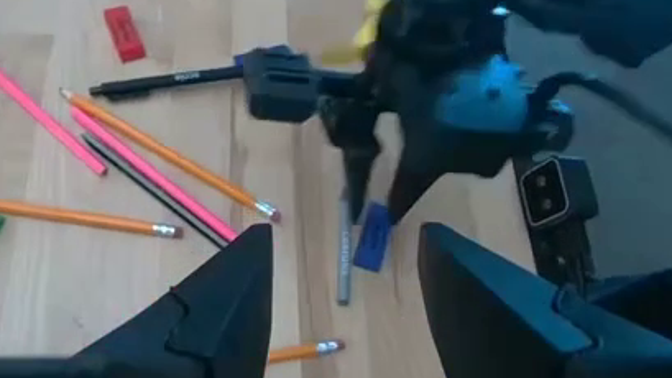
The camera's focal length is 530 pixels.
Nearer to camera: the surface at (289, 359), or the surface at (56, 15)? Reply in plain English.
The nearer one is the surface at (289, 359).

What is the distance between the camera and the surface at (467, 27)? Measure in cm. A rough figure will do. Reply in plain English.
Approximately 25 centimetres.

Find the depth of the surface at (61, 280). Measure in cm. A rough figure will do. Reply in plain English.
The depth is 33 centimetres.

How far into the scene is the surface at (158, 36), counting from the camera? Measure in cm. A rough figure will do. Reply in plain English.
It's about 42 centimetres away.

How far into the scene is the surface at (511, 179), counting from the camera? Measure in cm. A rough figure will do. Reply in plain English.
44 centimetres, roughly.

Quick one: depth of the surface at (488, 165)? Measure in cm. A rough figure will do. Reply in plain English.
I'd estimate 26 centimetres.

